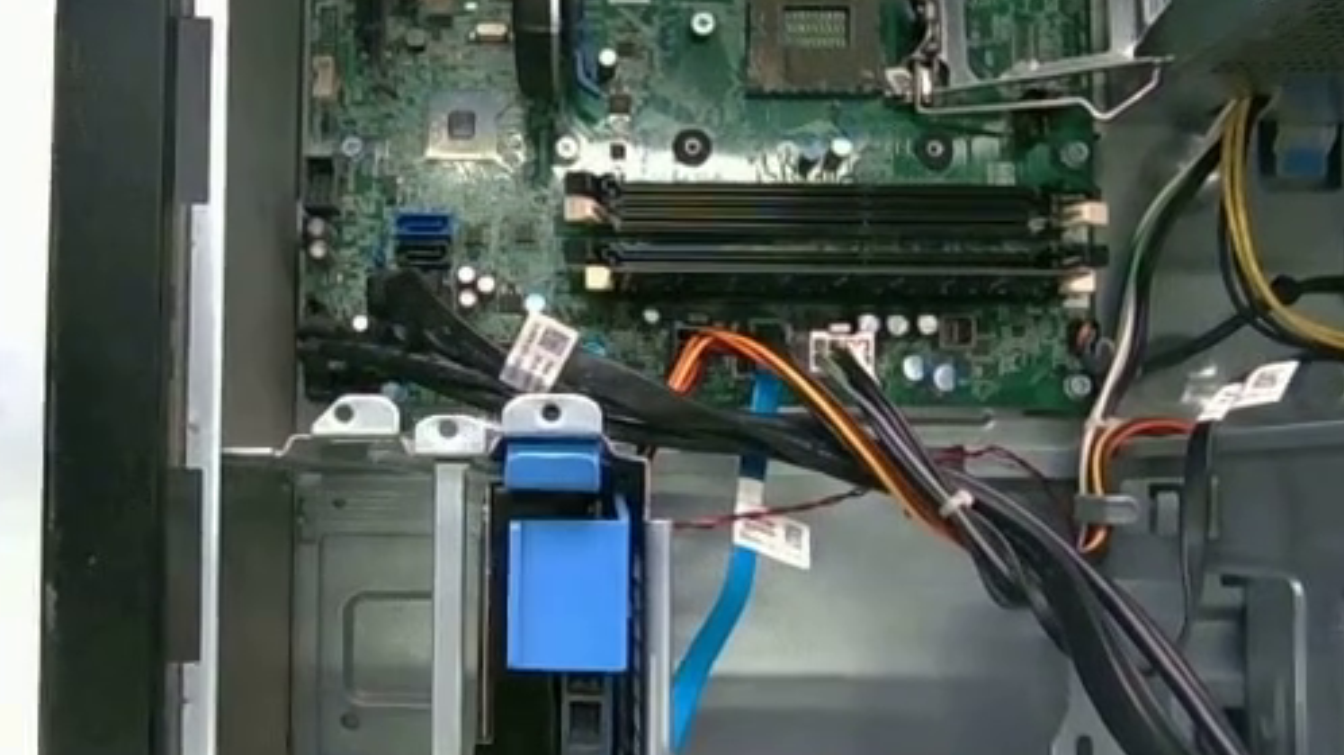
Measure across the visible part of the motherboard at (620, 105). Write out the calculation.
Actual size ≈ 21.9 cm
Opposite edges: (309, 105), (1032, 105)
Apparent size = 1032 − 309 = 723 px
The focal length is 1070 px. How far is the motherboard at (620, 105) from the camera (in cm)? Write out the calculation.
Distance = focal length × actual size / apparent size = 1070 × 21.9 / 723 = 32.4 cm
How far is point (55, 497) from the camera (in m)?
0.17
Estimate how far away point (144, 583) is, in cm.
17.0
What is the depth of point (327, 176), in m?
0.33
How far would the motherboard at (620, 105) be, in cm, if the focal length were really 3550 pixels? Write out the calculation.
Distance = focal length × actual size / apparent size = 3550 × 21.9 / 723 = 107.5 cm
